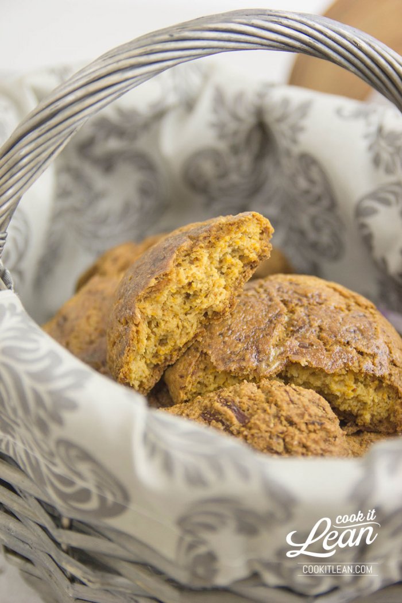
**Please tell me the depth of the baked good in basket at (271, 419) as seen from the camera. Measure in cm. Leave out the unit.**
35

